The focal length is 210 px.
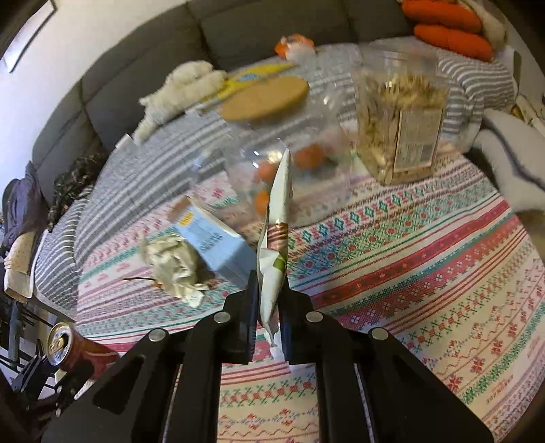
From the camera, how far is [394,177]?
204 mm

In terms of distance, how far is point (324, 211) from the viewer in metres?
0.220

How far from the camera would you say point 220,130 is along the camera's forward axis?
1.016 ft

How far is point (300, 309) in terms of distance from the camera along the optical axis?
0.256 ft

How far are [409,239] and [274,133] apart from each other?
159 mm

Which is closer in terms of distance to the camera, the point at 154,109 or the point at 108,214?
the point at 108,214

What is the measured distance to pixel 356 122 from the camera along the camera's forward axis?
29.5cm

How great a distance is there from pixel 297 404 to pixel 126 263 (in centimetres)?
32.2

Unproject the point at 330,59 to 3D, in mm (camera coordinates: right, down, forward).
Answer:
(143, -393, 385)

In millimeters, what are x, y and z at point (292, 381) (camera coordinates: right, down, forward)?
(17, 131, 135)

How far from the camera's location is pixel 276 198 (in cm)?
10.2

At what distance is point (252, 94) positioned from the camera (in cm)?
17.1

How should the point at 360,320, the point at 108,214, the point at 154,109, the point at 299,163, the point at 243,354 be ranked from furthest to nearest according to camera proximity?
the point at 154,109, the point at 108,214, the point at 299,163, the point at 360,320, the point at 243,354

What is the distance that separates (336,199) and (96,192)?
0.579m

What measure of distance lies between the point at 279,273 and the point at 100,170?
84.9 centimetres

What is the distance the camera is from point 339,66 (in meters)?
0.328

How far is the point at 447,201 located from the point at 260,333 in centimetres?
24.3

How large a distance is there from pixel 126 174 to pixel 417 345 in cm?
52.7

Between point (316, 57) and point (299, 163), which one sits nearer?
point (299, 163)

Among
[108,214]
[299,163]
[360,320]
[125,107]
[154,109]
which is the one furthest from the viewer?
[125,107]

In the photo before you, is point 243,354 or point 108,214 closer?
point 243,354

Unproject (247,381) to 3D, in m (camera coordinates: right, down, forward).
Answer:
(-0.021, 0.140, 0.144)

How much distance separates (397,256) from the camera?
0.168m
